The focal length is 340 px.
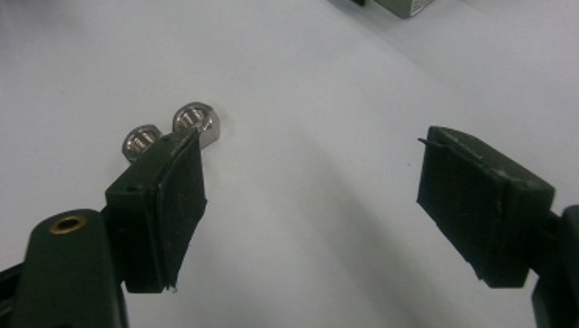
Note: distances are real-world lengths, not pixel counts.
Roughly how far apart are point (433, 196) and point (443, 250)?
0.049 meters

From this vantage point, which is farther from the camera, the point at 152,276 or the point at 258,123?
the point at 258,123

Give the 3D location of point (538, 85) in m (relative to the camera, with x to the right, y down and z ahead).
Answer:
(0.117, -0.037, 0.159)

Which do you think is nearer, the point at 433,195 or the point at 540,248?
the point at 540,248

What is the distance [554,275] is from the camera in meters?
0.066

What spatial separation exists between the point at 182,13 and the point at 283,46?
7.9 cm

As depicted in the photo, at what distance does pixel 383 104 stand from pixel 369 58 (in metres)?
0.030

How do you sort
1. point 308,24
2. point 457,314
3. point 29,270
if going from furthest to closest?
point 308,24
point 457,314
point 29,270

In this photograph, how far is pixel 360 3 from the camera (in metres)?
0.193

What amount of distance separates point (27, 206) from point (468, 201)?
20.2cm

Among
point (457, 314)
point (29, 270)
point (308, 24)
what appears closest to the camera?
point (29, 270)

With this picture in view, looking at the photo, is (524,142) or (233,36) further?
(233,36)

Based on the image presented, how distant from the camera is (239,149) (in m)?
0.169

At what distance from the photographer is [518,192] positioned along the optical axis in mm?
69

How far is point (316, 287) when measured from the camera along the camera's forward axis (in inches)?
5.32

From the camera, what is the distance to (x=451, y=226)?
89mm

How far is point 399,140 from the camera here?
6.21 inches

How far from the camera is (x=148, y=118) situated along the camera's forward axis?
188 mm

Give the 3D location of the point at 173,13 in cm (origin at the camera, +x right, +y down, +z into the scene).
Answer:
(-7.8, -10.1, 22.5)

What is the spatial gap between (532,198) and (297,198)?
0.316 ft

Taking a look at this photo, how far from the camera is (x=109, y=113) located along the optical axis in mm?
194

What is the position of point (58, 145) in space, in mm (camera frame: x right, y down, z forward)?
(-130, -11, 190)

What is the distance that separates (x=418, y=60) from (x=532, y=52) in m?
0.054
